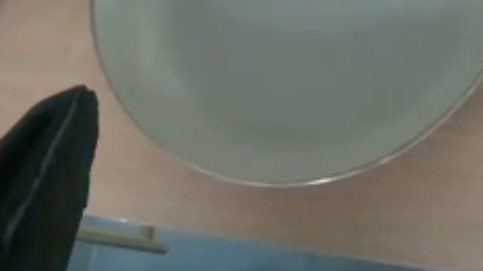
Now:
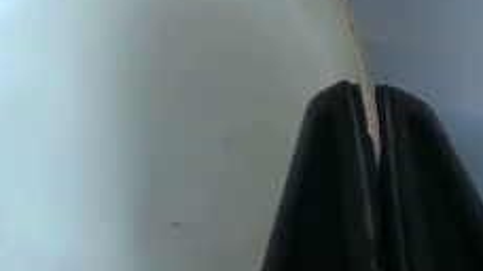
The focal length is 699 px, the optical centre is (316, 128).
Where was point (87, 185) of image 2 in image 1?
out of view
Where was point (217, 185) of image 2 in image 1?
out of view
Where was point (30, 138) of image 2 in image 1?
out of view
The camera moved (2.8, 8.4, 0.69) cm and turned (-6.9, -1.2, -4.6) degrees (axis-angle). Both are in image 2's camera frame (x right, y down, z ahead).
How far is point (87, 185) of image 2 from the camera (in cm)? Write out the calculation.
Match in image 1: out of view, so can't triangulate
Depth by eye ≈ 16.3 cm
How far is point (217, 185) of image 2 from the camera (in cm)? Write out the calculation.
Match in image 1: out of view, so can't triangulate
Depth by eye ≈ 15.7 cm
